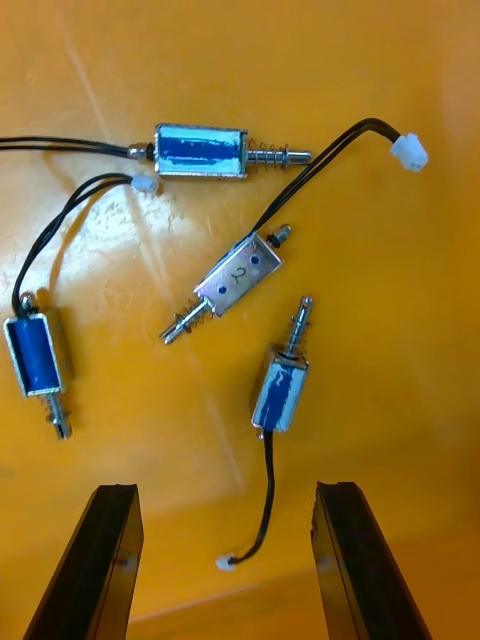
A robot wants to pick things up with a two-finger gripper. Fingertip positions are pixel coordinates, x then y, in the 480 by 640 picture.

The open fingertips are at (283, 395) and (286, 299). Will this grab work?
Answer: No

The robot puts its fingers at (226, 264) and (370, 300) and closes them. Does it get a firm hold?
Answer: No

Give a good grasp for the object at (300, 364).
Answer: [[236, 347], [330, 369]]

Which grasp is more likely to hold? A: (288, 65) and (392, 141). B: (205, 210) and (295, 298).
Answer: B

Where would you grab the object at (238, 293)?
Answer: [[216, 213], [297, 279]]

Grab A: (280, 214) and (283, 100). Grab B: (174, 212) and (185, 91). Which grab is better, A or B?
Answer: B

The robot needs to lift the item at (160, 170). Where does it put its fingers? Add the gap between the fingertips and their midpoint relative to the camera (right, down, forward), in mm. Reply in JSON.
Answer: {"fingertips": [[181, 210], [183, 95]], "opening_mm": 38, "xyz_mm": [-17, -54, 137]}

